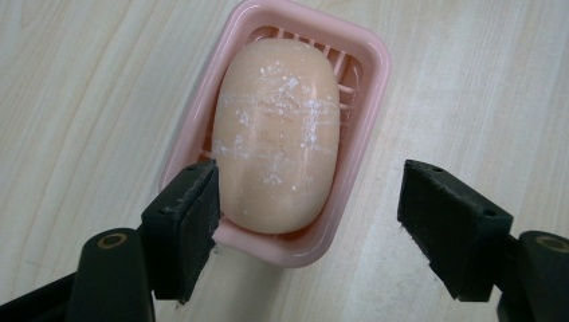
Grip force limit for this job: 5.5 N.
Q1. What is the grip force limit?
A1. 5.5 N

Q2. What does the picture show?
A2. A pale peach bar of soap sits in a pink slatted dish on a light wood-grain surface, with black gripper fingers on either side.

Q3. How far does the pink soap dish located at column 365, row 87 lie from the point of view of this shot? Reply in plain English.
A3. Depth: 14.8 centimeters.

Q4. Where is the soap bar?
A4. In the pink soap dish

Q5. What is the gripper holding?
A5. Nothing

